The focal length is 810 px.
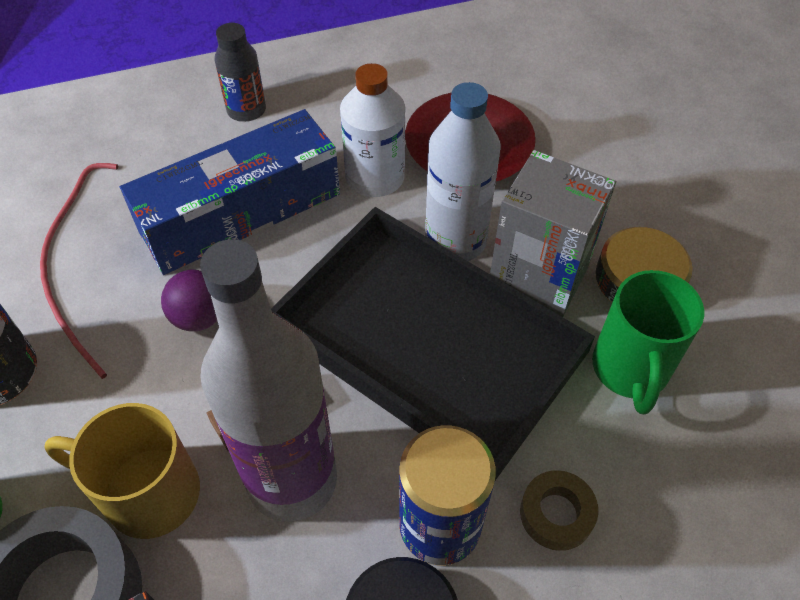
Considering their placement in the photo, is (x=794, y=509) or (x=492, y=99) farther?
(x=492, y=99)

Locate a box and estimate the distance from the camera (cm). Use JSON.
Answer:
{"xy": [233, 189], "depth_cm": 75.8}

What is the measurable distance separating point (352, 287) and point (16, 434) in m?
0.323

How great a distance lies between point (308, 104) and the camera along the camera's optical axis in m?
0.925

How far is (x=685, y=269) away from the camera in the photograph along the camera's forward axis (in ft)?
2.466

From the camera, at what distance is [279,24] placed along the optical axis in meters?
2.123

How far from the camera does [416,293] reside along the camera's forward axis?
775mm

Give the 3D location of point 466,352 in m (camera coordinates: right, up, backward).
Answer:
(0.061, -0.048, -0.738)

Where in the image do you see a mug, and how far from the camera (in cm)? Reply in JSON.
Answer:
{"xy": [639, 353], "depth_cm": 65.7}

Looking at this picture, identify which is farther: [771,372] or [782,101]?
[782,101]

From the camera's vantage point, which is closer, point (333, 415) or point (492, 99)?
point (333, 415)

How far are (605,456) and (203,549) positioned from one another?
34.0 cm

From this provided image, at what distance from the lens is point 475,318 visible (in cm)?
75.9

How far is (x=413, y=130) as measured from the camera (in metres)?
0.881

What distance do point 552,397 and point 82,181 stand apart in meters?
0.536

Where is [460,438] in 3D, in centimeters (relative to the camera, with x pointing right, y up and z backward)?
(4.2, -9.7, -56.2)

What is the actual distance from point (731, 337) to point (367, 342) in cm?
33.9

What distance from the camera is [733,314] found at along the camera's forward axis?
2.512ft

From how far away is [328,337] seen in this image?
29.41 inches
